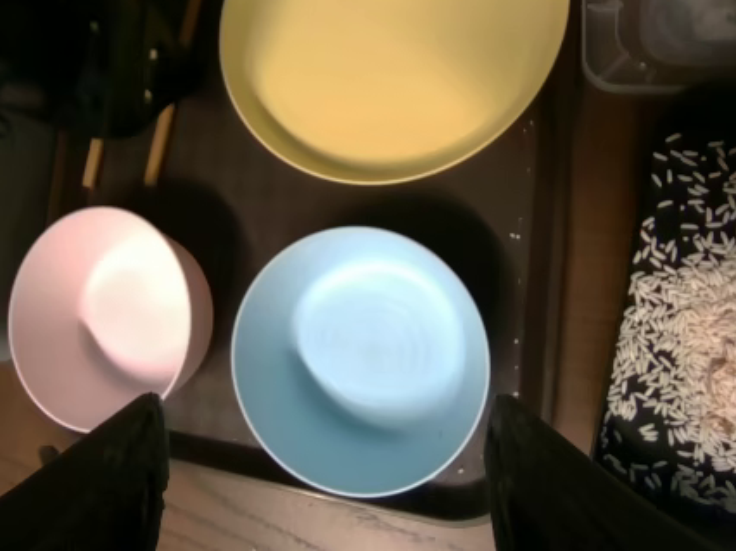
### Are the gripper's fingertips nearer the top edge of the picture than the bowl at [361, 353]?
no

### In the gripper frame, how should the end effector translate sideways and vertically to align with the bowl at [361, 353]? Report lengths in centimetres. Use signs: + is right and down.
2.1, 10.7

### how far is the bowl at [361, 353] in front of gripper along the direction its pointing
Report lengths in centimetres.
17.2

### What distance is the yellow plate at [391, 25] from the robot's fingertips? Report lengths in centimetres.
26.8

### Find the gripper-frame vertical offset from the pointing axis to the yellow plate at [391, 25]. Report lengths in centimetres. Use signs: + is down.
-5.0

